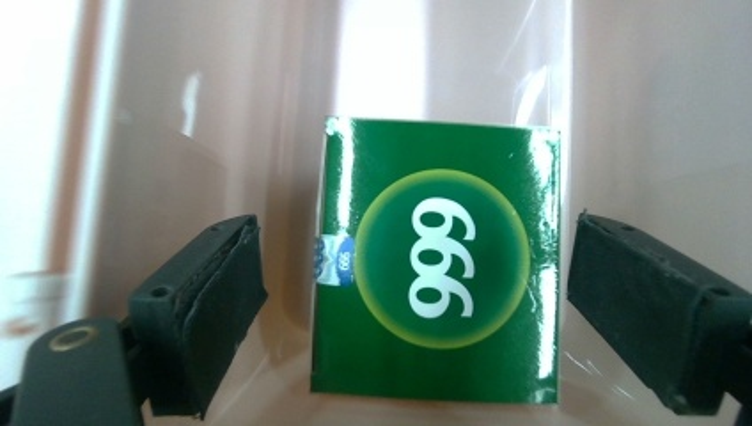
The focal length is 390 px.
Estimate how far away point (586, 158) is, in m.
0.193
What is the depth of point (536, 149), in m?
0.120
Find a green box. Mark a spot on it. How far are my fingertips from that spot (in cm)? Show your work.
Where the fingertips would meet: pixel (411, 235), depth ≈ 11.2 cm
Green box: pixel (474, 306), depth ≈ 11.6 cm
Ahead = object depth − fingertip depth = 11.6 − 11.2 = 0.4 cm
Right of the fingertips ≈ 2.0 cm
Down from the fingertips ≈ 2.2 cm
Total distance = √(ahead² + right² + down²) = √(0.4² + 2.0² + 2.2²) = 3.0 cm
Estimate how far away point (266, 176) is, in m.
0.193
